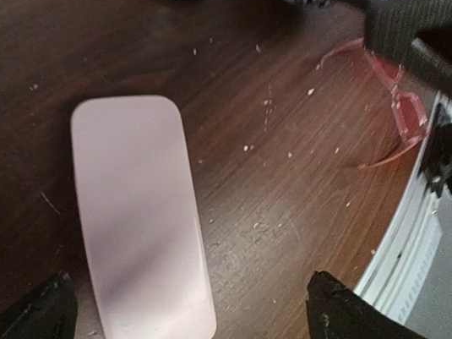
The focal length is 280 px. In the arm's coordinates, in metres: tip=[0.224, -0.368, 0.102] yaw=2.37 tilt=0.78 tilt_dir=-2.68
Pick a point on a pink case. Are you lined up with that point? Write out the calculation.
Pink case: at (138, 203)
Spot straight below the gripper: (157, 270)
Offset right in the image: about -0.012 m
Offset up in the image: about 0.038 m
Image right, in the arm's axes = (cos(yaw), sin(yaw)) = (cos(2.37), sin(2.37)) = (-0.717, 0.697)
Image up, in the arm's axes = (-sin(yaw), cos(yaw)) = (-0.697, -0.717)
Move = offset right * image right + offset up * image up = -0.012 * (-0.717, 0.697) + 0.038 * (-0.697, -0.717) = (-0.018, -0.036) m
Target = tip + move = (0.224, -0.368) + (-0.018, -0.036) = (0.206, -0.404) m
Length of the move = sqrt((-0.018)^2 + (-0.036)^2) = 0.040 m
Lined up (within 0.02 m)? 0.040 >= 0.02, so no
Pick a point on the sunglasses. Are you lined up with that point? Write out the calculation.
Sunglasses: at (406, 111)
Spot straight below the gripper: (157, 270)
Offset right in the image: about 0.318 m
Offset up in the image: about 0.155 m
Image right, in the arm's axes = (cos(yaw), sin(yaw)) = (cos(2.37), sin(2.37)) = (-0.717, 0.697)
Image up, in the arm's axes = (-sin(yaw), cos(yaw)) = (-0.697, -0.717)
Move = offset right * image right + offset up * image up = 0.318 * (-0.717, 0.697) + 0.155 * (-0.697, -0.717) = (-0.336, 0.111) m
Target = tip + move = (0.224, -0.368) + (-0.336, 0.111) = (-0.112, -0.257) m
Length of the move = sqrt((-0.336)^2 + 0.111^2) = 0.354 m
Lined up (within 0.02 m)? 0.354 >= 0.02, so no
